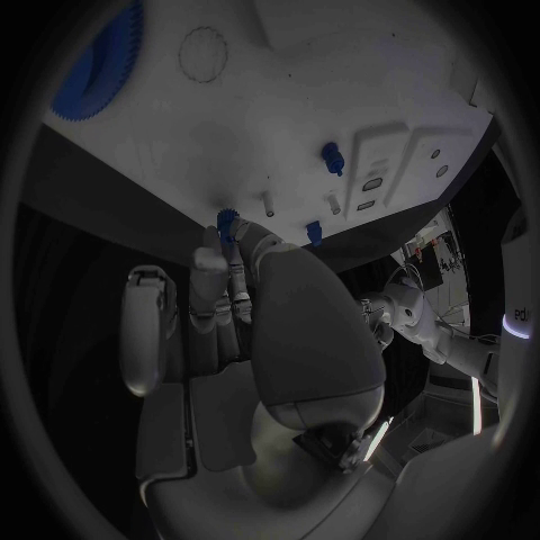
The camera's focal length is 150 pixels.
<question>How much distance separates the camera from pixel 297,221?
Options: 19.4 cm | 11.5 cm</question>
<answer>19.4 cm</answer>
<question>How much distance separates the camera from pixel 374,316?
Options: 13.3 cm | 28.1 cm</question>
<answer>28.1 cm</answer>
<question>How much distance separates the camera from pixel 284,124?
Options: 16.4 cm | 8.1 cm</question>
<answer>8.1 cm</answer>
<question>How much distance separates the camera from pixel 366,124?
Options: 5.2 cm | 7.9 cm | 2.2 cm | 3.4 cm</question>
<answer>7.9 cm</answer>
<question>How much distance separates the camera from pixel 383,331?
Options: 16.0 cm | 25.8 cm</question>
<answer>25.8 cm</answer>
